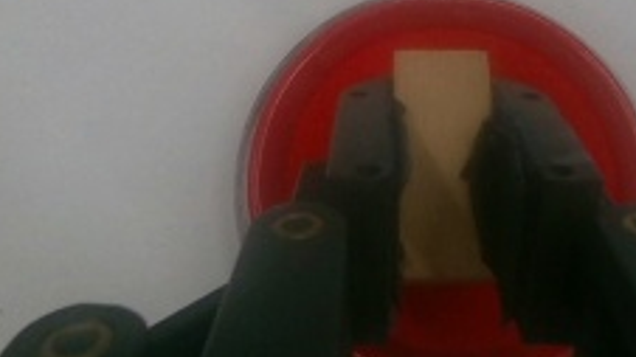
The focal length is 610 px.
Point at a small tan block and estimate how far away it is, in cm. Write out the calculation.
Location: (443, 170)
Edges: (441, 52), (441, 282)
Apparent size = 282 − 52 = 230 px
Actual size ≈ 3.6 cm
Distance = focal length × actual size ÷ apparent size = 610 × 3.6 ÷ 230 = 9.5 cm
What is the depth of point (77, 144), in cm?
12.4
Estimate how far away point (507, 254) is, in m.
0.081
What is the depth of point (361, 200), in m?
0.076
